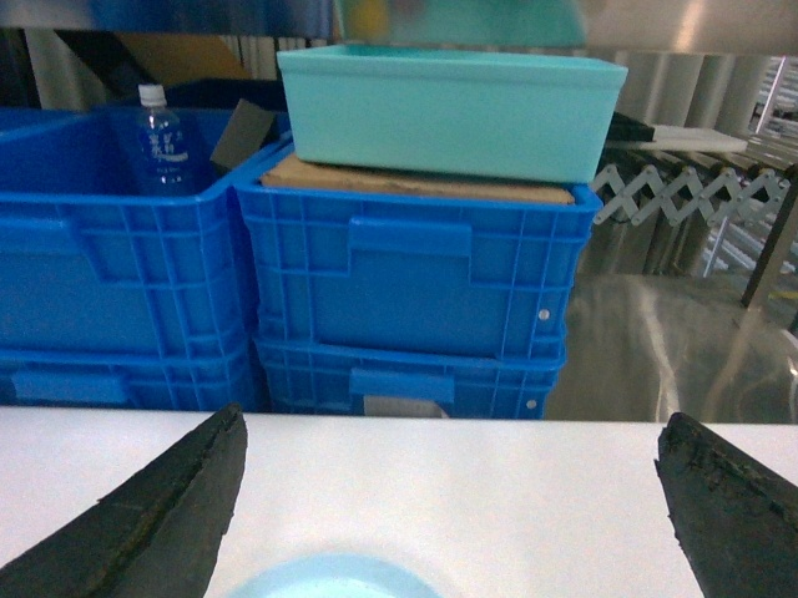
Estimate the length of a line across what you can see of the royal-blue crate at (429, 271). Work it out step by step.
Actual size: about 28.7 cm
Opposite edges: (256, 269), (574, 273)
Size in the image = sqrt((574 - 256)^2 + (273 - 269)^2) = 318 px
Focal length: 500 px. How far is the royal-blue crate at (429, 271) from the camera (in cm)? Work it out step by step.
Distance from the camera = focal length * actual size / size in the image = 500 * 28.7 / 318 = 45.1 cm
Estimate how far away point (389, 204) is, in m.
0.411
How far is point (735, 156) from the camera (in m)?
1.388
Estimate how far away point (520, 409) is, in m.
0.514
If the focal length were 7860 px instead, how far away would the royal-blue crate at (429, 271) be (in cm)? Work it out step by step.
Distance from the camera = focal length * actual size / size in the image = 7860 * 28.7 / 318 = 709.4 cm
